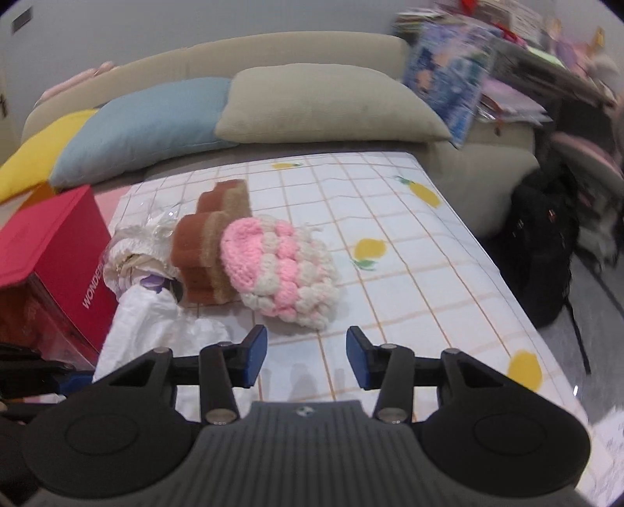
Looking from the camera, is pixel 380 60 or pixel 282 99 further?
pixel 380 60

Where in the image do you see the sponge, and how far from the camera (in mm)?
(207, 254), 201 mm

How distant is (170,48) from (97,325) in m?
1.385

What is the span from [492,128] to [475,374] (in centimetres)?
76.0

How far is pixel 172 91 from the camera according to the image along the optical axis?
22.46 inches

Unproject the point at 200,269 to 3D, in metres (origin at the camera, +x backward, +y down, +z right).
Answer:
(-0.205, 0.005, -0.078)

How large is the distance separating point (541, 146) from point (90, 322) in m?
1.350

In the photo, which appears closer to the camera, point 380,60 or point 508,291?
point 508,291

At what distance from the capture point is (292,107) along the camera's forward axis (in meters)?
0.464

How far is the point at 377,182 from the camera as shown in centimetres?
41.0

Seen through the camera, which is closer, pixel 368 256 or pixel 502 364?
pixel 502 364

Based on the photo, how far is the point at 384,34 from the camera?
1.004 m

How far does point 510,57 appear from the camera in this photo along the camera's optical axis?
2.088 ft

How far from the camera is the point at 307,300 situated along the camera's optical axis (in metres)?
0.209

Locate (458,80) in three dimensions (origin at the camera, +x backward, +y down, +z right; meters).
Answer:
(-0.527, -0.433, 0.361)

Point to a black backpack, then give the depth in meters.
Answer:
[546,257], 0.535 meters

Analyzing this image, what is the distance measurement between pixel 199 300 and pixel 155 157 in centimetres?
41.6

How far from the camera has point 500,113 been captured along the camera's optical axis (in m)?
0.550

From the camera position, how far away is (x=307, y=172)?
43.2cm
